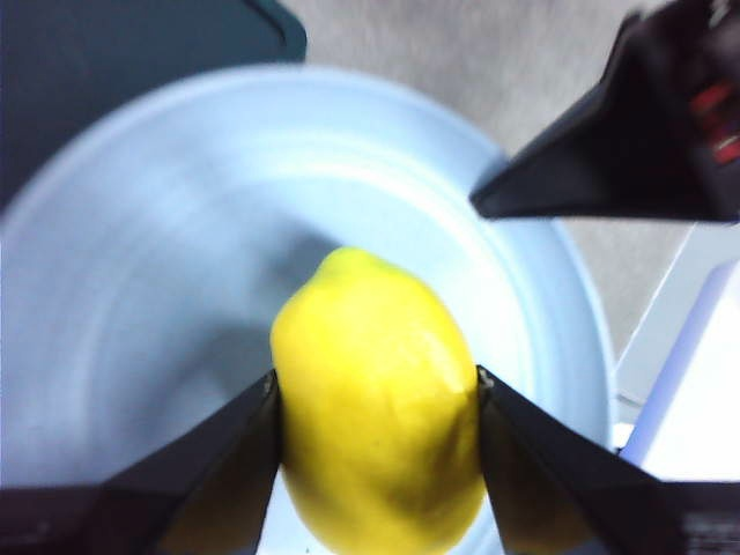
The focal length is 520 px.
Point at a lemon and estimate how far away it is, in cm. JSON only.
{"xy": [374, 361], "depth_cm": 11.0}
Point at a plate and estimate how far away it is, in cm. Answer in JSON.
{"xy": [160, 242], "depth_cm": 18.1}
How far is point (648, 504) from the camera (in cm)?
6.2
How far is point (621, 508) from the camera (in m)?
0.067
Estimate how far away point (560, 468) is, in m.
0.083
